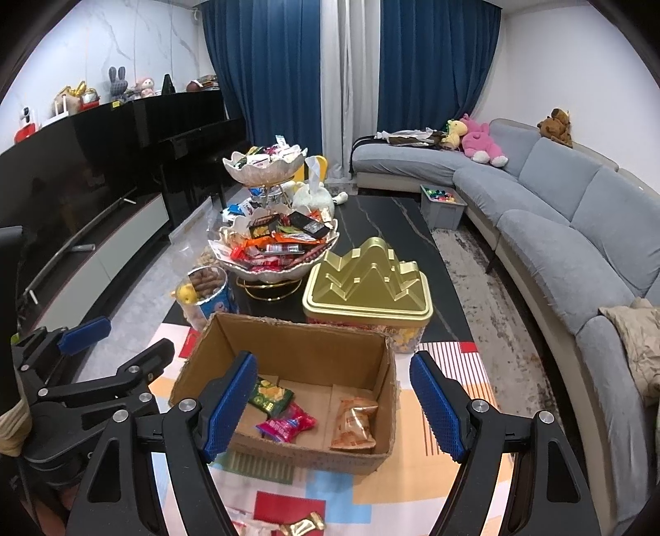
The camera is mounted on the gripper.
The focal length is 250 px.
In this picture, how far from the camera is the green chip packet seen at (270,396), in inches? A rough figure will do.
It's about 14 inches away.

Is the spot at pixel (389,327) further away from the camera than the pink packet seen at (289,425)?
Yes

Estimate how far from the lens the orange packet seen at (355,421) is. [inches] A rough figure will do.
The depth is 11 inches.

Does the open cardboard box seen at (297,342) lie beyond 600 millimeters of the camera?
No

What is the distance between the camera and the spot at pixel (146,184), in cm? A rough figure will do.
I'd estimate 132 centimeters.

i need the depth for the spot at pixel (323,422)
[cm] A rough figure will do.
About 33 centimeters from the camera.

